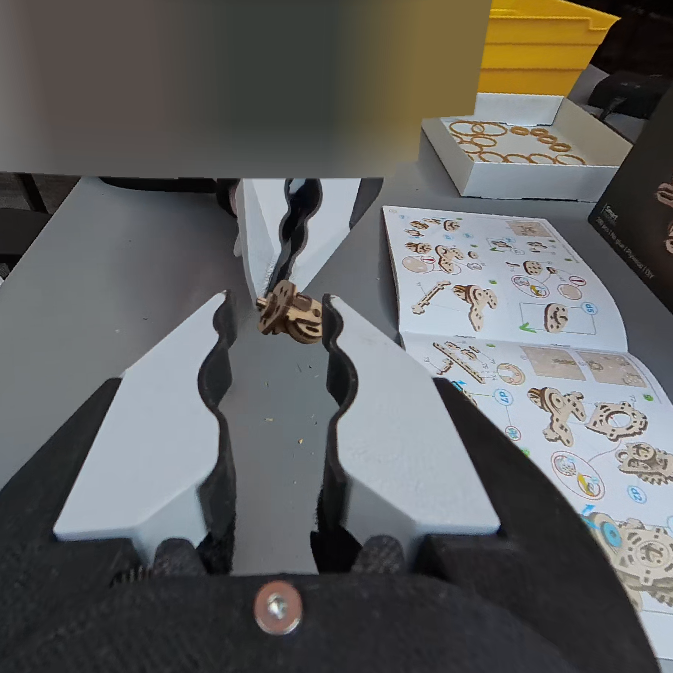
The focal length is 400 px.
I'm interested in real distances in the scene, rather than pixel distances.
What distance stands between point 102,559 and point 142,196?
350 mm

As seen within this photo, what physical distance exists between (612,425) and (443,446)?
197mm

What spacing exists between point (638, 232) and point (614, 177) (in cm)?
5.4

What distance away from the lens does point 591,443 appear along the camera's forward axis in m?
0.23

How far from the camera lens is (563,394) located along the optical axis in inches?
9.48

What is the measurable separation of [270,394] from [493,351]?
0.14 meters

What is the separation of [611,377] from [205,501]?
256mm

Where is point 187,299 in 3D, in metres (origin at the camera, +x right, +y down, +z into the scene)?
(-0.102, -0.025, 0.259)

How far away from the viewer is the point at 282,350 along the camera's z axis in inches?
9.52

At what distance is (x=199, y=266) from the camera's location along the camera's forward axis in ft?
0.93

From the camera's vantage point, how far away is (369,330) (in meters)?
0.11

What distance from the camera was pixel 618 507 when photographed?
0.21 m

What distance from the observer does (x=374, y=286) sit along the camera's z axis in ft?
0.96

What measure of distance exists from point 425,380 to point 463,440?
0.72 inches

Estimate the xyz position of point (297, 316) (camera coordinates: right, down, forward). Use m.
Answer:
(-0.018, -0.009, 0.166)

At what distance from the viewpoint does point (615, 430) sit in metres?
0.23

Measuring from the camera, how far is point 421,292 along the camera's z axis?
10.92 inches

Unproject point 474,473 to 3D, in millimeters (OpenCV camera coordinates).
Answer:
(23, 24, 76)
